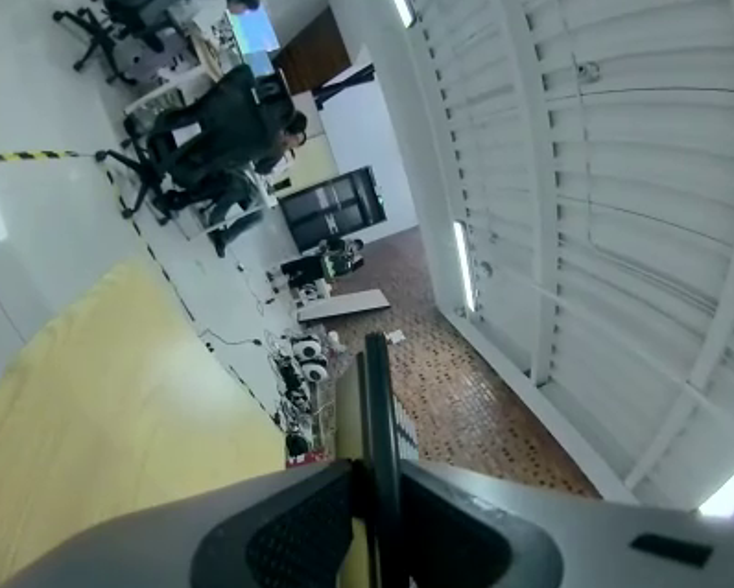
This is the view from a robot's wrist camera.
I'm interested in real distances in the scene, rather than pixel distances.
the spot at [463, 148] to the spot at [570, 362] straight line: 2578 mm.
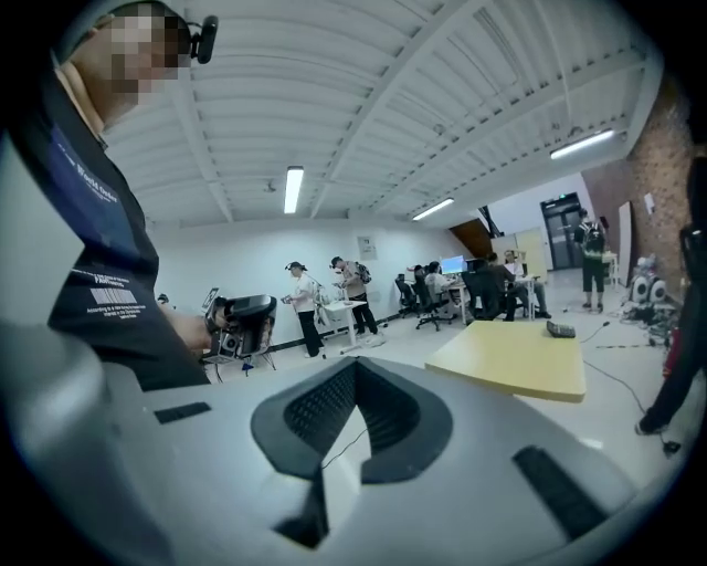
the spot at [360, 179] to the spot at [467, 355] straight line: 3046 mm.
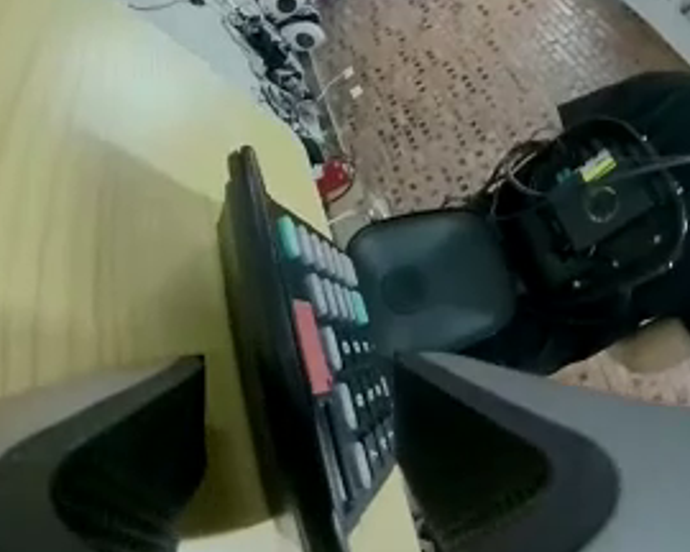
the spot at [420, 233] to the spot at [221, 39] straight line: 1867 mm.
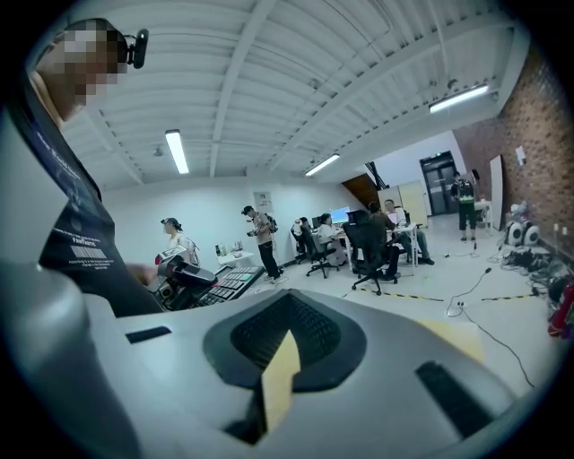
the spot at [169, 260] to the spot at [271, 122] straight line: 2525 mm.
